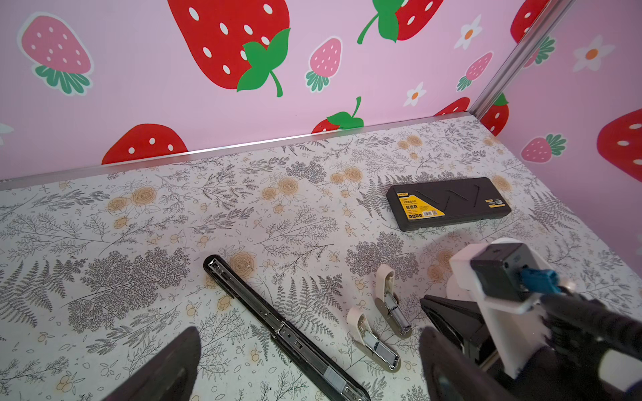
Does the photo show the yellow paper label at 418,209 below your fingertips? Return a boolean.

false

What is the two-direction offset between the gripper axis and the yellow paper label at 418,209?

right by 0.21m, then down by 0.10m

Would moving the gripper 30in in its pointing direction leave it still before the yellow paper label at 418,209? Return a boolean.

false

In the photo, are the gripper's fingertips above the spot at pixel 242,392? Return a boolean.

true

